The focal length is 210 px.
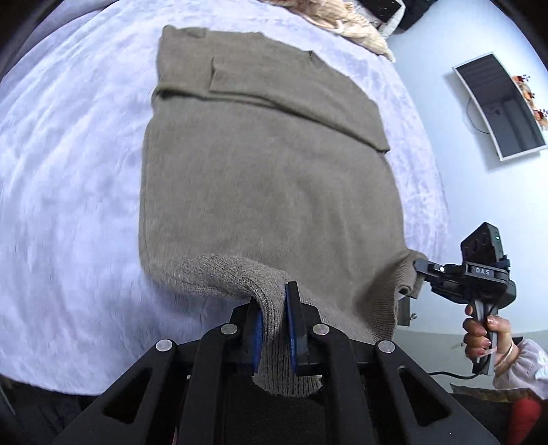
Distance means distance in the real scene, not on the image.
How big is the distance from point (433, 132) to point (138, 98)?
0.88 metres

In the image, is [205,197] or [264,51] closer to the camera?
[205,197]

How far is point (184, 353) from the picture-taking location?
62 mm

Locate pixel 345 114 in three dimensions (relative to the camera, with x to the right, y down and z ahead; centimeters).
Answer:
(12.6, -21.6, 32.9)

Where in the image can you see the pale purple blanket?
(62, 178)

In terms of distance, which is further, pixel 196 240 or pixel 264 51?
pixel 264 51

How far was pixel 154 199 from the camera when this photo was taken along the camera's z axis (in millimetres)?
165

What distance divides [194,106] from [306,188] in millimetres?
162

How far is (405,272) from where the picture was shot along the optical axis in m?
0.23

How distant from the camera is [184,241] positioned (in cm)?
17.0

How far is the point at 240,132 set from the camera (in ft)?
0.70

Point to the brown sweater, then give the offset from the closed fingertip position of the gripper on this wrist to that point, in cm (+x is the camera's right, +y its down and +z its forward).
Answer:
(267, 164), offset (-0.9, -10.9, 8.9)

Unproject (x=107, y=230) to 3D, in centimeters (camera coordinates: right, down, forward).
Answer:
(-14.4, -0.2, 14.0)

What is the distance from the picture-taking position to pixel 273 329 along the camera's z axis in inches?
3.48

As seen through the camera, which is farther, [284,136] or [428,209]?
[428,209]

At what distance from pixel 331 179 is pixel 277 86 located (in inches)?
6.48

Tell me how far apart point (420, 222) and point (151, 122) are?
20.37 inches

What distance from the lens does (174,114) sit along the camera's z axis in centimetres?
18.1

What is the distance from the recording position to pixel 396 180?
37.2cm
